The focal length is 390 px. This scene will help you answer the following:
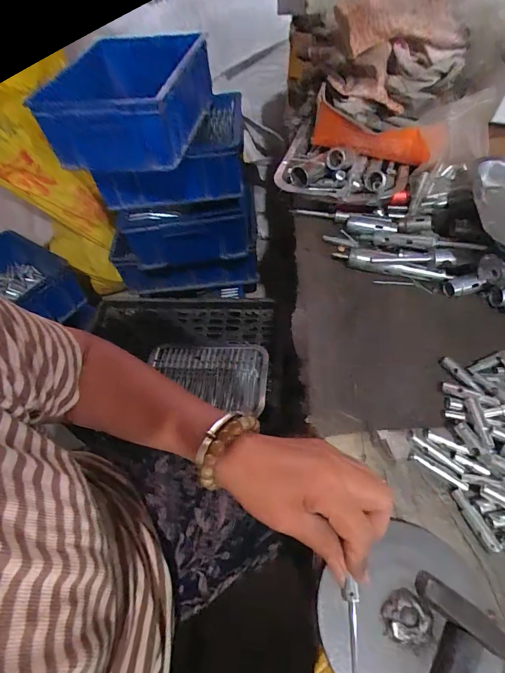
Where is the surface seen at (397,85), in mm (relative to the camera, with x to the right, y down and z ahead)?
(184, -319, 489)

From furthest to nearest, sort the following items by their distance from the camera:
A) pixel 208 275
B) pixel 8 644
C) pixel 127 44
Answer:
1. pixel 208 275
2. pixel 127 44
3. pixel 8 644

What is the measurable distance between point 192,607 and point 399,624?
0.299m

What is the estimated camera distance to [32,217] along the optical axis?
1.343 metres

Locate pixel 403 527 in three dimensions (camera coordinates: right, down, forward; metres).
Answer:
(0.127, 0.160, 0.324)

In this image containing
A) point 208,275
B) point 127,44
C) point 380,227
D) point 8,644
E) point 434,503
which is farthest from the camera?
point 208,275

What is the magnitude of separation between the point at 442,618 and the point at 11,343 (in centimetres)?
38.6

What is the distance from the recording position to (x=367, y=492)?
0.290 meters

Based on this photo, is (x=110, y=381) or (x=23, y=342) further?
(x=110, y=381)

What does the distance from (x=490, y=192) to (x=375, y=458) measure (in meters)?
0.380

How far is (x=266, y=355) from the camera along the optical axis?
81.6 cm

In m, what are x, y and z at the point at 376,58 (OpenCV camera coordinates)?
(0.154, -0.347, 0.480)

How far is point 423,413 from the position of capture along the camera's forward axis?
0.393 metres

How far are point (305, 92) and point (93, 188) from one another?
790 mm

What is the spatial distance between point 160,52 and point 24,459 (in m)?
0.886

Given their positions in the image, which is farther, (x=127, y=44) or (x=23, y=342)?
(x=127, y=44)

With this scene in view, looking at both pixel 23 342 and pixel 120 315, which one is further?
pixel 120 315

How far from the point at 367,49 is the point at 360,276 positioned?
0.913 ft

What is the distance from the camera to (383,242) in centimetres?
52.9

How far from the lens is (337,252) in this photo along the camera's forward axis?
0.528 m

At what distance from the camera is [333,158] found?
21.26 inches

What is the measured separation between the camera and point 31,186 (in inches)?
42.76

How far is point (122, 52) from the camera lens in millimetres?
857
